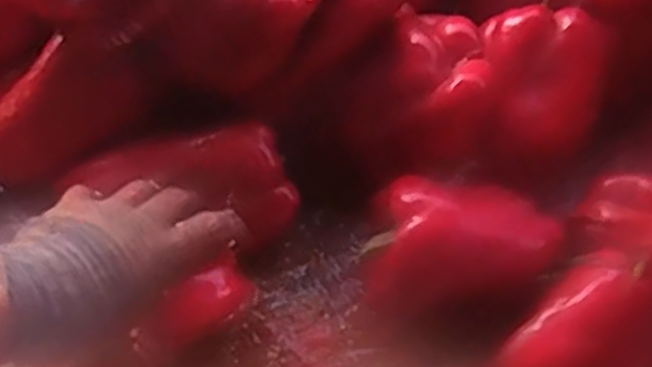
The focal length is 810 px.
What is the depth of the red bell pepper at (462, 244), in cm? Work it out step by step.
Opposite edges: (367, 259), (556, 259)
Actual size ≈ 12.1 cm
Size in the image = 556 - 367 = 189 px
Depth = focal length * actual size / size in the image = 810 * 12.1 / 189 = 51.9 cm
